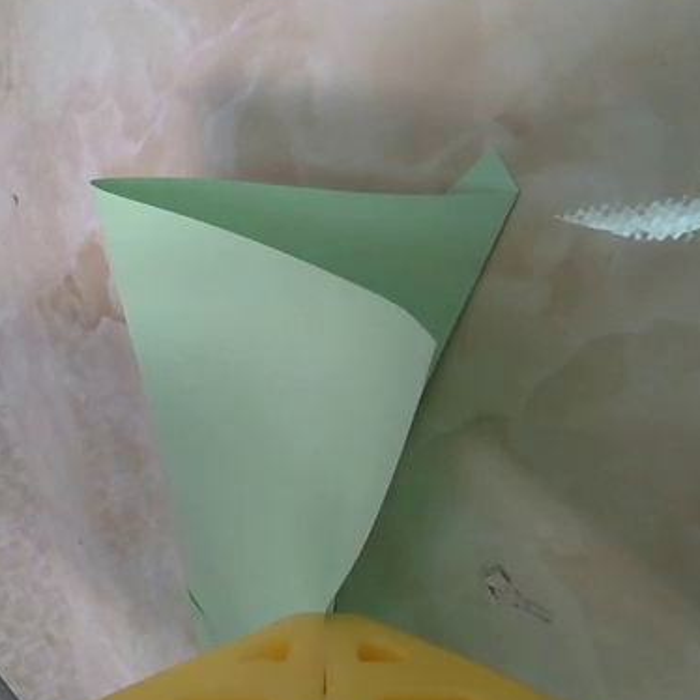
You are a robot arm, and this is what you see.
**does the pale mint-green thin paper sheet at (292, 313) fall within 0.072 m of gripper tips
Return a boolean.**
true

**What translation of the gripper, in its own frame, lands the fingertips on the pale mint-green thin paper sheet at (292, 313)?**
0.005 m to the left / 0.030 m up / 0.040 m forward

